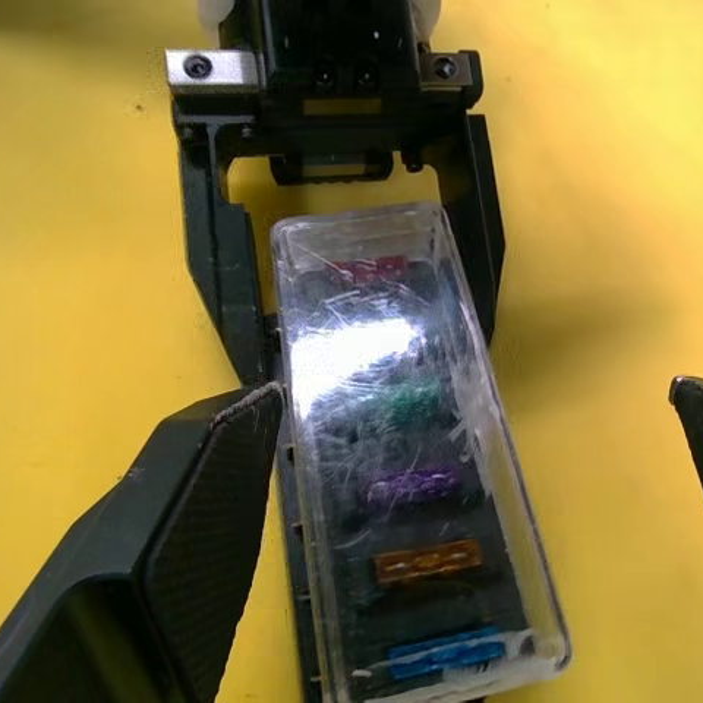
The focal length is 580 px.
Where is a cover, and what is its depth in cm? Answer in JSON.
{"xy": [400, 441], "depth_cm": 11.7}
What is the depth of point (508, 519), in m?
0.114
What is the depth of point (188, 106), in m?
0.136
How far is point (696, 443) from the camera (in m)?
0.097
